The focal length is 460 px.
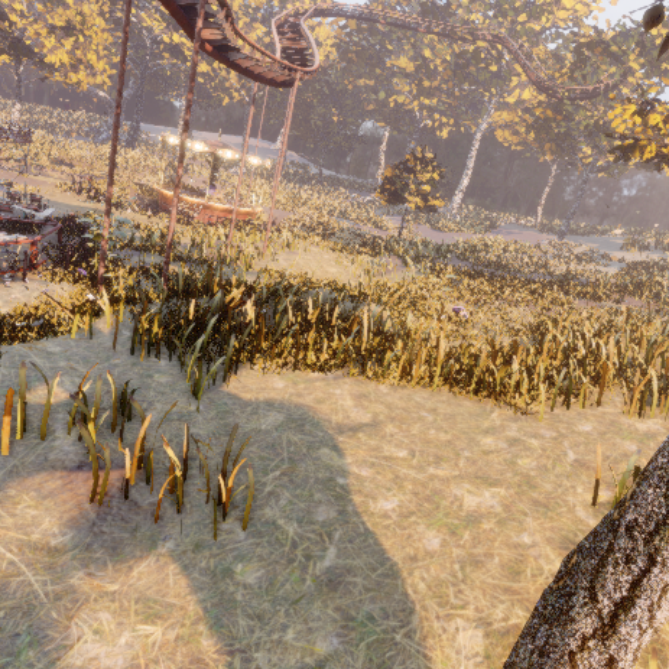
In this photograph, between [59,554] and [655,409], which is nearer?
[59,554]

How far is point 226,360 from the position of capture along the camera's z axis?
976 centimetres

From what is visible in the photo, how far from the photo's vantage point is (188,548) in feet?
19.2

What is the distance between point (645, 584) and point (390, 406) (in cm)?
672

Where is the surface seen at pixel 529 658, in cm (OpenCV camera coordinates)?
(177, 290, 423)

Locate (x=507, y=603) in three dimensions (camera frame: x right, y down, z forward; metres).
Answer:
(2.00, 3.04, 5.33)

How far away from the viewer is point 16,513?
5909 millimetres

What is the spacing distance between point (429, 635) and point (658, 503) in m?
2.87

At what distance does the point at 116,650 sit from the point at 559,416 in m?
8.69

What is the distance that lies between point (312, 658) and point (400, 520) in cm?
227

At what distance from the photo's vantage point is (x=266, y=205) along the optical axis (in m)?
44.1

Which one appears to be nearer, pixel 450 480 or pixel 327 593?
pixel 327 593

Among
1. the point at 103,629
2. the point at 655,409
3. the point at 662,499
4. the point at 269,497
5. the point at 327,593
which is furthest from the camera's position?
the point at 655,409

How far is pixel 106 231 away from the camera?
14.8 metres

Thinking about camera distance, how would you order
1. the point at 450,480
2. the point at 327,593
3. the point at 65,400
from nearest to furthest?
the point at 327,593 < the point at 450,480 < the point at 65,400

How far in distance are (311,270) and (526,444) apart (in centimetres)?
1749

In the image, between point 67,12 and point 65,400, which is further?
point 67,12

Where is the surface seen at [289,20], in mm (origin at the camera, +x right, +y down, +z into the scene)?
(-3901, -28132, 40065)

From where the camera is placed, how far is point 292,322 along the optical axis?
43.0 feet

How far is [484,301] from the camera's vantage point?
20.3 metres

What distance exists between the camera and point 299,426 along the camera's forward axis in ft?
28.8

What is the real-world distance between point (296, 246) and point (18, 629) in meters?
24.3

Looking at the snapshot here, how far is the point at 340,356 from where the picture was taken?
12359mm
